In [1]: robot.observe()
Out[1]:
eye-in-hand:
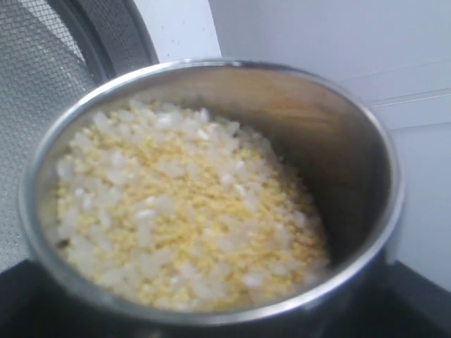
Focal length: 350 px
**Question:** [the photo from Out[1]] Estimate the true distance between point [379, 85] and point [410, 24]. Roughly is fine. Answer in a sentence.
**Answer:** Point [379, 85] and point [410, 24] are 11 cm apart.

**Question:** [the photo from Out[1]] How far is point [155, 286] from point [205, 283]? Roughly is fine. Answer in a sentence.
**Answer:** As the crow flies, point [155, 286] to point [205, 283] is 1 cm.

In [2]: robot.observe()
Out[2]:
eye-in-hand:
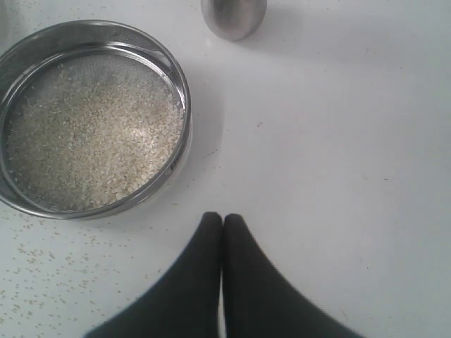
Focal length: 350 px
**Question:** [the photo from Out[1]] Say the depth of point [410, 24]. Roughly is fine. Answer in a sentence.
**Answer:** The camera is separated from point [410, 24] by 61 cm.

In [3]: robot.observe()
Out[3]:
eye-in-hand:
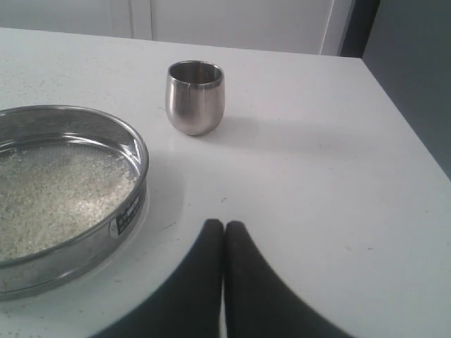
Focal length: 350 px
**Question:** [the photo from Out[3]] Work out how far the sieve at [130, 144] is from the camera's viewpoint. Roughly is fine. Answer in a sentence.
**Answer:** From the lens, the sieve at [130, 144] is about 37 cm away.

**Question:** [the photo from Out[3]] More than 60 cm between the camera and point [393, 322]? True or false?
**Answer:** false

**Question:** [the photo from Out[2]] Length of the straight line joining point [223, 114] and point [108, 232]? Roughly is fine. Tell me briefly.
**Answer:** Straight-line distance, point [223, 114] to point [108, 232]: 17 cm.

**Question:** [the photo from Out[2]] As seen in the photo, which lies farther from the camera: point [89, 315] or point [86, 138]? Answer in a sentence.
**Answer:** Of the two, point [89, 315] and point [86, 138], the farther is point [86, 138].

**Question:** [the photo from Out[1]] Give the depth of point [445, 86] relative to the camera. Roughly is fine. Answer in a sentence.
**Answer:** By my estimate, point [445, 86] is 61 cm from the camera.

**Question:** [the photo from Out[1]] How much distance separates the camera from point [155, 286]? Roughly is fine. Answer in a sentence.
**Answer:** From where the picture was taken, point [155, 286] is about 7 cm away.

